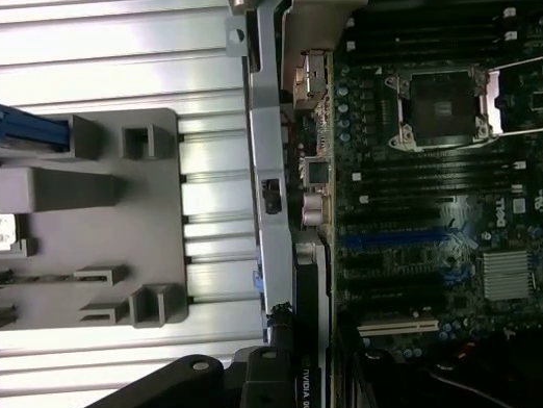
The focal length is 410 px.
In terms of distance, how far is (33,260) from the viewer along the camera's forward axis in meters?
0.408

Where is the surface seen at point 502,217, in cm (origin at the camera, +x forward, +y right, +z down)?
(37.2, 21.7, 1.2)

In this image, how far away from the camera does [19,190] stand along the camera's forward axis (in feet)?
0.857

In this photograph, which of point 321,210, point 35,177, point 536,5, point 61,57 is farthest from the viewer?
point 61,57

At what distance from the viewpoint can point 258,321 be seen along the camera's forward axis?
1.327 feet

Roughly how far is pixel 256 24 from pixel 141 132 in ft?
0.579

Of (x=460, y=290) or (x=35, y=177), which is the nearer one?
(x=35, y=177)

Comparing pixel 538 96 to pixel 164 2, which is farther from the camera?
pixel 164 2

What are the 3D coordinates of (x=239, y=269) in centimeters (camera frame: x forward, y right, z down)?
(40.5, -3.1, 6.4)

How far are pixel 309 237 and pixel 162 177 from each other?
27.5 centimetres

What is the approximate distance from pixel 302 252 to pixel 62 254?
336mm

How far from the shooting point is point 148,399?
8.6 centimetres

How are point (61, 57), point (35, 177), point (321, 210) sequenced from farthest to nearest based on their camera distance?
point (61, 57) → point (35, 177) → point (321, 210)

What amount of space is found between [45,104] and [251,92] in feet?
0.879

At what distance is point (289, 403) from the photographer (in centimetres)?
8.3

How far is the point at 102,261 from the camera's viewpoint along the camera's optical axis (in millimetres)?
406

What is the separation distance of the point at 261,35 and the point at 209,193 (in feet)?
0.627

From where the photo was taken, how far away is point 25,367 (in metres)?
0.422

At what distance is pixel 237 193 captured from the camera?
0.401m

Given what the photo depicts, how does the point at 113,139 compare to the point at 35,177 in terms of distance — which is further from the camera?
the point at 113,139

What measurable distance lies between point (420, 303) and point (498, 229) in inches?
3.97

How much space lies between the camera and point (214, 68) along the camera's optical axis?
39.7cm

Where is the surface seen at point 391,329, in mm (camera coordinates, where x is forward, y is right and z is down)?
(369, 110, 115)
